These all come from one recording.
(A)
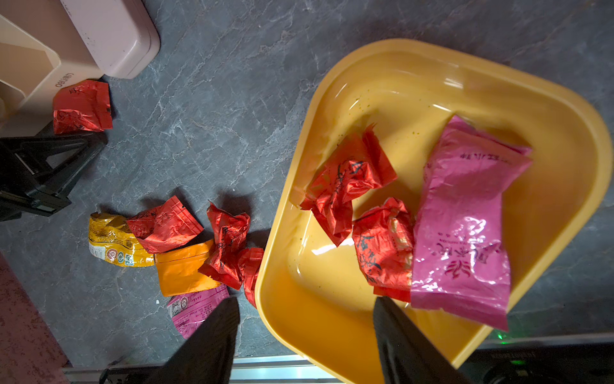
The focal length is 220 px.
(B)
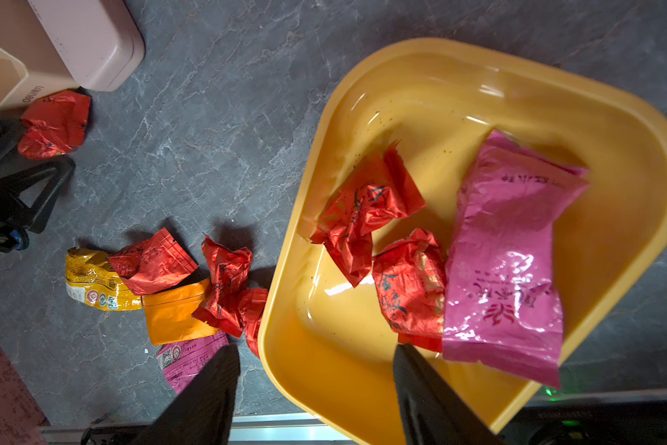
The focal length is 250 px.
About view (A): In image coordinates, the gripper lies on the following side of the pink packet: left.
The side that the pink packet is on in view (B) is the right.
